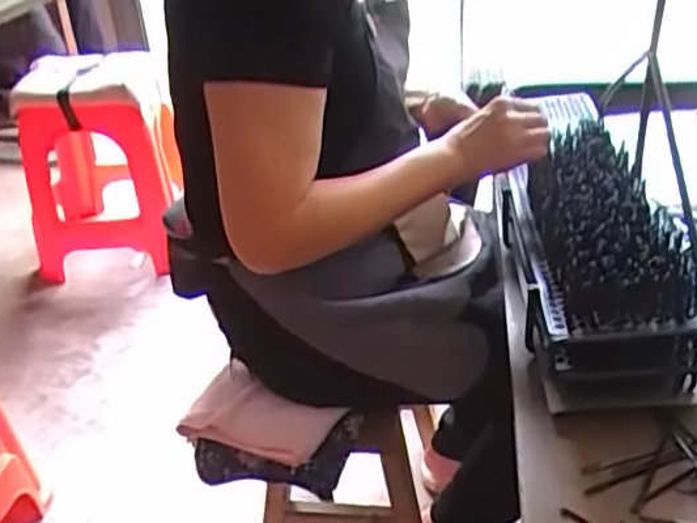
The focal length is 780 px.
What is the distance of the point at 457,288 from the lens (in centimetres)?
92.3

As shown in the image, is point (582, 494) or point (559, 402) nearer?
point (582, 494)

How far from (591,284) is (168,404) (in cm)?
123.3

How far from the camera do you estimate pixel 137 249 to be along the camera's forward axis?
6.814ft

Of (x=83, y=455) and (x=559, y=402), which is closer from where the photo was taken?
(x=559, y=402)

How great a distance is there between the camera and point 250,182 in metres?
0.826

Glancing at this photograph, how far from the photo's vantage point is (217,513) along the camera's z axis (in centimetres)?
136.3

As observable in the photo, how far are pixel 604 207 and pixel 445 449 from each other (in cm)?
68.8

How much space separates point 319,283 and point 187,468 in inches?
30.52

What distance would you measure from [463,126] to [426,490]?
0.734 meters

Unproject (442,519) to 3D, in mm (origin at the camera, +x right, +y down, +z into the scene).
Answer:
(139, 380, 1139)

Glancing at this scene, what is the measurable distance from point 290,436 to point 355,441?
0.084 meters

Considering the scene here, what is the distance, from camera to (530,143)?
0.833 meters

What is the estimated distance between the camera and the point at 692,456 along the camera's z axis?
0.619 m

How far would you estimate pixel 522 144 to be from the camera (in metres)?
0.828

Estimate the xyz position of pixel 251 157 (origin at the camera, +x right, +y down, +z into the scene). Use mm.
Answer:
(-93, -100, 753)

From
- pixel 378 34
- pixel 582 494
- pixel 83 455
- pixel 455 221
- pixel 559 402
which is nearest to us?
pixel 582 494

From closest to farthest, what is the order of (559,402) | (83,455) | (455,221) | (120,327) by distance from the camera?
(559,402)
(455,221)
(83,455)
(120,327)

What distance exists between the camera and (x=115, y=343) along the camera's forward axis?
1.833 metres

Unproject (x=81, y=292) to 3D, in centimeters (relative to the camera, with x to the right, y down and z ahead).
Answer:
(-72.4, 8.3, 214.8)

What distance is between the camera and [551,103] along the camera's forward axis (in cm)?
112.8

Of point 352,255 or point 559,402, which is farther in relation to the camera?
point 352,255

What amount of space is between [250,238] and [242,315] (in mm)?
100
